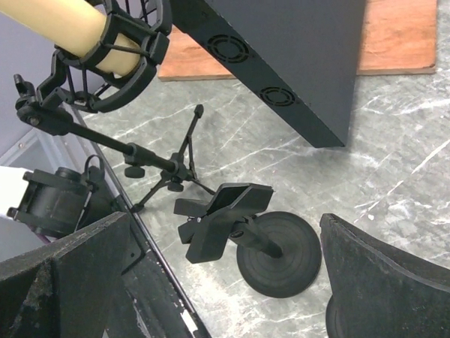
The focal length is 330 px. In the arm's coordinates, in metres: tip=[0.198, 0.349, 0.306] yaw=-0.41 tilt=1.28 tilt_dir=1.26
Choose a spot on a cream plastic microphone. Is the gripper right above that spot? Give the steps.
Cream plastic microphone: at (64, 20)
Spot straight below the gripper: (307, 278)
Gap right in the picture: about -0.083 m
Gap up in the picture: about 0.112 m
Picture right, in the arm's axes = (cos(yaw), sin(yaw)) = (cos(-0.41), sin(-0.41)) = (0.917, -0.399)
Picture up, in the arm's axes = (-sin(yaw), cos(yaw)) = (0.399, 0.917)
Move = gap right * picture right + gap up * picture up = -0.083 * (0.917, -0.399) + 0.112 * (0.399, 0.917) = (-0.031, 0.136) m
New position = tip + move = (0.198, 0.349) + (-0.031, 0.136) = (0.167, 0.485) m
Distance to move = sqrt((-0.031)^2 + 0.136^2) = 0.139 m
Lined up (within 0.02 m)? 0.139 >= 0.02, so no
